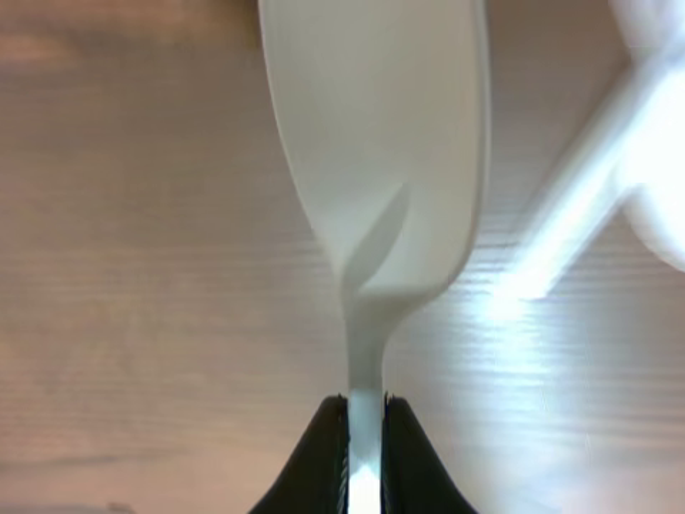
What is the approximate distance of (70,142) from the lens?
0.163 metres

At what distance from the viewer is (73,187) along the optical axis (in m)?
0.172

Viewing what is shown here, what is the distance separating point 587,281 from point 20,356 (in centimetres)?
24.9

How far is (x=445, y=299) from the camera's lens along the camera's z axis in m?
0.175

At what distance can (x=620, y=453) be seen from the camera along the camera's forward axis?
204mm

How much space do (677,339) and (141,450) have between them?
0.254 m

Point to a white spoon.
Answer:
(378,143)

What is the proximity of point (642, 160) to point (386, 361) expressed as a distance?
11.9 centimetres

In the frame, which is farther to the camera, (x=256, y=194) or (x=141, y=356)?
(x=141, y=356)

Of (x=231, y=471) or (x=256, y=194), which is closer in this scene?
(x=256, y=194)

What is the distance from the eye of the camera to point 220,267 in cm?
18.1

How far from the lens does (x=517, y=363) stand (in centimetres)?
18.6

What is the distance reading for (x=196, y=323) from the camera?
19.7cm

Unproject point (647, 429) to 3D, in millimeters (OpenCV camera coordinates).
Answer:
(132, 75, 195)

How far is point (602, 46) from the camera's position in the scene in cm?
12.8

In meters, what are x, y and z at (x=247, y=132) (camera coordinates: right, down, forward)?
(-0.031, -0.041, 0.153)

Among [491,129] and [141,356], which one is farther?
[141,356]

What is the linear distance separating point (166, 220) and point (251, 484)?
0.508ft
